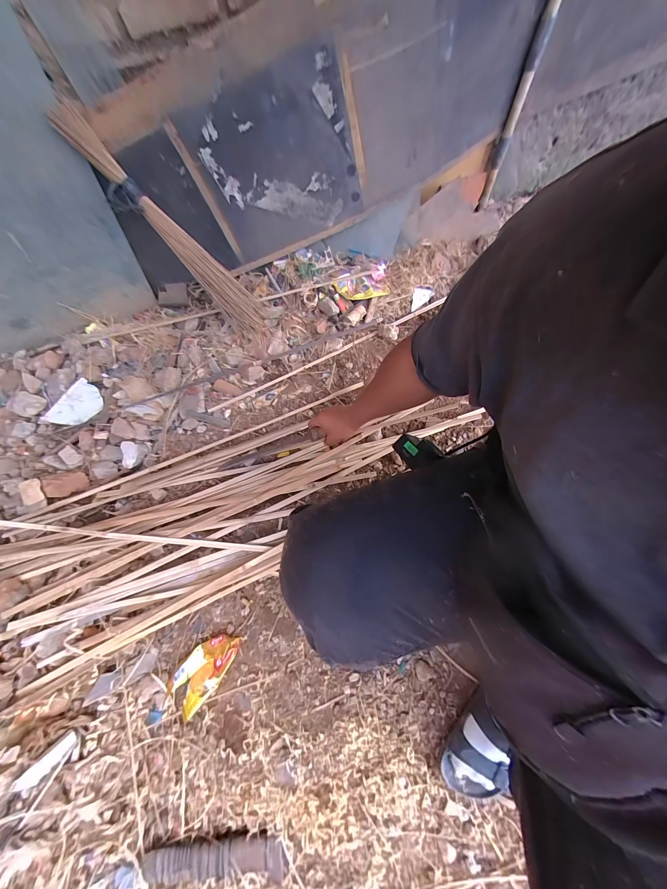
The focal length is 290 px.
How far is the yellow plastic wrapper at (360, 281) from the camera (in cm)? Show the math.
Opposite edges: (331, 286), (387, 286)
Real size ≈ 18.8 cm
Apparent size = 387 - 331 = 56 px
Distance = focal length · real size / apparent size = 290 · 18.8 / 56 = 97.4 cm
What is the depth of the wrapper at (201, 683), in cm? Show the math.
Opposite edges: (243, 639), (182, 715)
Real size ≈ 20.4 cm
Apparent size = √((243 - 182)² + (715 - 639)²) = 97 px
Distance = focal length · real size / apparent size = 290 · 20.4 / 97 = 61.0 cm
